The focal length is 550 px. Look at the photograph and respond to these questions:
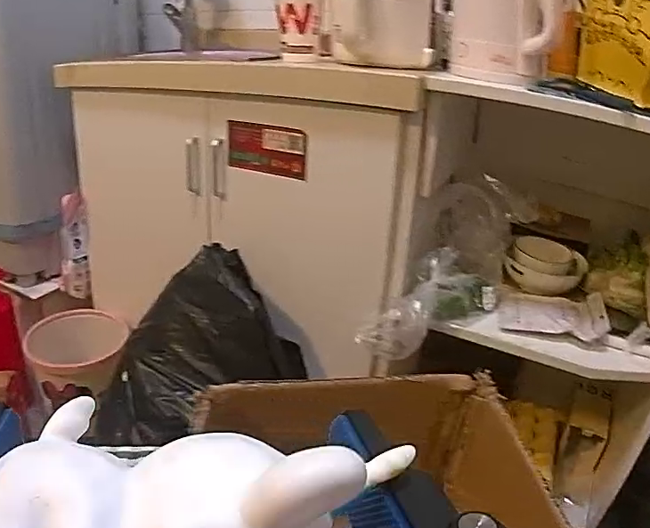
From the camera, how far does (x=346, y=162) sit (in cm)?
80.3

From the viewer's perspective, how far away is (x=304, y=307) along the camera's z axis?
928 mm

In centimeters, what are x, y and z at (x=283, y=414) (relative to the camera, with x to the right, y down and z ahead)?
(-2.8, 11.2, 40.2)

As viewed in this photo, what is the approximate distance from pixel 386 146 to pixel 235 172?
26.9cm

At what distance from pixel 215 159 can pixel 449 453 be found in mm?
637

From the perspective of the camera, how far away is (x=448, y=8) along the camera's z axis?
878 mm

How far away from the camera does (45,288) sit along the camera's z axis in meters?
1.16

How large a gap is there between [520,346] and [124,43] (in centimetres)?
109.5

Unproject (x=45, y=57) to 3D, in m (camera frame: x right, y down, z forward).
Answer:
(-0.573, -0.453, 1.009)

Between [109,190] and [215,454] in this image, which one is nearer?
[215,454]

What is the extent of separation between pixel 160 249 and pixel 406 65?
57.6cm

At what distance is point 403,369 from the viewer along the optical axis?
40.37 inches

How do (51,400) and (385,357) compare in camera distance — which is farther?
(51,400)

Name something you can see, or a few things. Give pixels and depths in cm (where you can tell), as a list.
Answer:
- open cardboard box (490,438): 39.8 cm
- washing machine (18,91): 97.4 cm
- white cupboard (240,171): 89.0 cm
- pink bin (76,349)
- black rubbish bag (205,340): 87.2 cm

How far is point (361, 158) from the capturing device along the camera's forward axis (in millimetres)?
791

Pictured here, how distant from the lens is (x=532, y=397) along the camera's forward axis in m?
1.12

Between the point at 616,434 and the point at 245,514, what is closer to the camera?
the point at 245,514

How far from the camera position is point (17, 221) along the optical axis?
107.1 cm
